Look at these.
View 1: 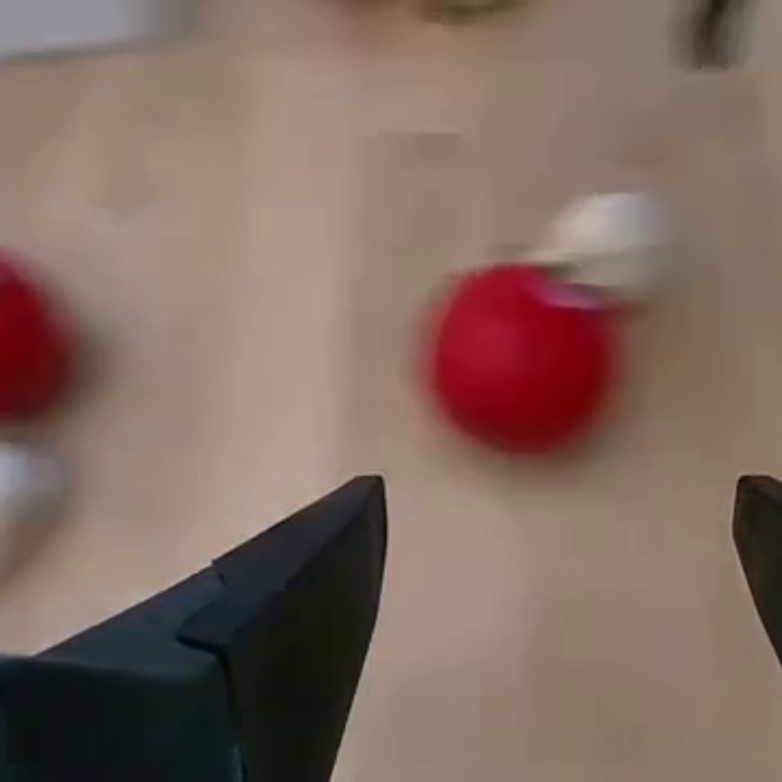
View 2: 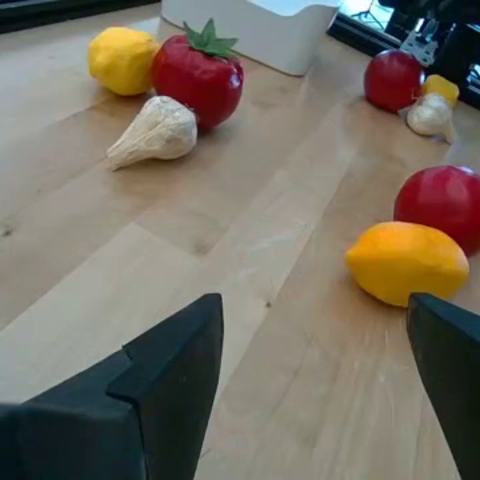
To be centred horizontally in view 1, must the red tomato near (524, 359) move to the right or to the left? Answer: Left.
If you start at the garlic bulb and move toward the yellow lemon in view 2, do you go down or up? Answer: Down.
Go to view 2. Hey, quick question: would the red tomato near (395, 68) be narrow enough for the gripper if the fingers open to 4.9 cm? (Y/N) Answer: N.
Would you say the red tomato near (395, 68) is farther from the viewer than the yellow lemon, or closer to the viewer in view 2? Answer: Farther.
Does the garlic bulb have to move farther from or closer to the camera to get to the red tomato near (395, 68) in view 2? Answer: Farther.
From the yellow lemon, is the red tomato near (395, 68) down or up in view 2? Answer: Up.
